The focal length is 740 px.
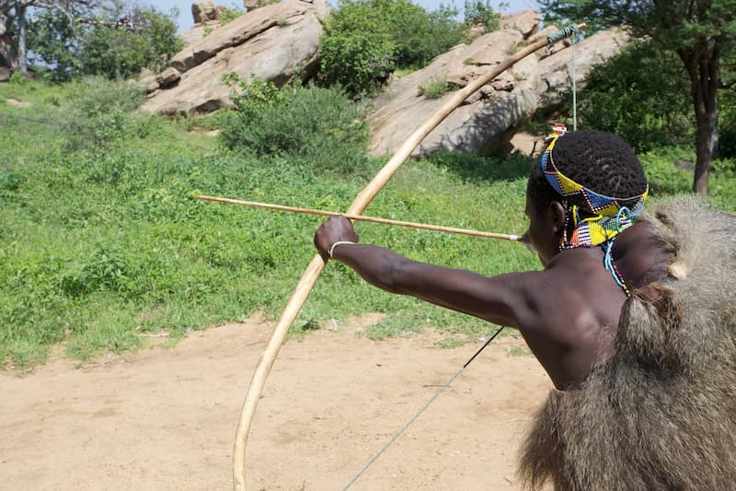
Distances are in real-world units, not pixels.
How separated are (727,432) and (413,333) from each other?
4.40m

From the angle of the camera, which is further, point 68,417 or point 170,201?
point 170,201

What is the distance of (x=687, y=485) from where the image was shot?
169cm

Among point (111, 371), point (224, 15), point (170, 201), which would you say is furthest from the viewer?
point (224, 15)

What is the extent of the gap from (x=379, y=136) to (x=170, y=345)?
9.92m

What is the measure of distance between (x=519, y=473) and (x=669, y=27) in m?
10.5

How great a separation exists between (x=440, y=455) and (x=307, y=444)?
0.78 meters

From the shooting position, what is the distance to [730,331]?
66.2 inches

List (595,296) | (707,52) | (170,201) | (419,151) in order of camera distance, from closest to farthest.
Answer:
1. (595,296)
2. (170,201)
3. (707,52)
4. (419,151)

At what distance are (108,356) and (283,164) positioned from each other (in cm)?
595

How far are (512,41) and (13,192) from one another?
11.5 metres

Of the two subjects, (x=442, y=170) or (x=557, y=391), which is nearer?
(x=557, y=391)

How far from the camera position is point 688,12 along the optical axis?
35.5 ft

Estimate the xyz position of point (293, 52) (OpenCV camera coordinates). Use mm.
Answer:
(-1842, -4783, 18312)

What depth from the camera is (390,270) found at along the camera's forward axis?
7.29 ft

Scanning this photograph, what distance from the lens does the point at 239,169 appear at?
35.3 ft

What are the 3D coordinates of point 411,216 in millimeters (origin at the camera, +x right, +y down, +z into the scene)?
(556, -374, 9359)

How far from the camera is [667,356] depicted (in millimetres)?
1683

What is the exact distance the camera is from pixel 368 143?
47.8 ft

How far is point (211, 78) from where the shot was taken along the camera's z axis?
18.6 meters

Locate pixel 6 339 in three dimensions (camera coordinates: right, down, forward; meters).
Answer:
(-2.90, 0.75, 5.91)

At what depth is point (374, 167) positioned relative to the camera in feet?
41.0

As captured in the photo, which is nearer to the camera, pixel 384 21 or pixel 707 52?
pixel 707 52
